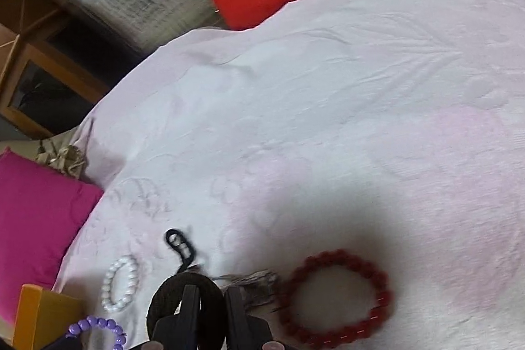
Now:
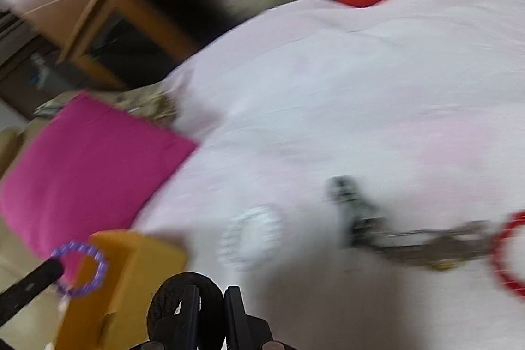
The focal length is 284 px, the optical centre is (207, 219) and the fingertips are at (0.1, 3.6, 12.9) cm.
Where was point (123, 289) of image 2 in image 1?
[33, 337]
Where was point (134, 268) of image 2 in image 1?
[37, 319]
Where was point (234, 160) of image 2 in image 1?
[118, 211]
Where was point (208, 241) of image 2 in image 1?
[97, 288]
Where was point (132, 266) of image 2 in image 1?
[36, 318]
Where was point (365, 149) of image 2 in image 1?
[196, 198]
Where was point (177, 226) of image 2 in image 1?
[81, 273]
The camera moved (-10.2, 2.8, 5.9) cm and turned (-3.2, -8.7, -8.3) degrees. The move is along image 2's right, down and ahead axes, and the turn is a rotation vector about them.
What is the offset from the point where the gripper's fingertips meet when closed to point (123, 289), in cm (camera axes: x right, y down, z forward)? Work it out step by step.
In image 1: (33, 337)
Lens distortion: too large to triangulate
Depth by eye ≈ 25.8 cm
Right of the camera ≈ -8.0 cm
Down from the camera ≈ 6.7 cm
From the fingertips = (right, down, depth) - fingertips = (-8.0, 6.7, 25.8) - (0.1, 3.6, 12.9) = (-8.1, 3.1, 12.9) cm
Would closing now pinch that exact spot? no
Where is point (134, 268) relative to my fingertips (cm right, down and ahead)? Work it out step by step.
In image 1: (37, 319)
Lens distortion: too large to triangulate
Depth by eye ≈ 26.6 cm
Right of the camera ≈ -7.1 cm
Down from the camera ≈ 4.7 cm
From the fingertips = (right, down, depth) - fingertips = (-7.1, 4.7, 26.6) - (0.1, 3.6, 12.9) = (-7.2, 1.1, 13.7) cm
Would closing now pinch that exact spot? no
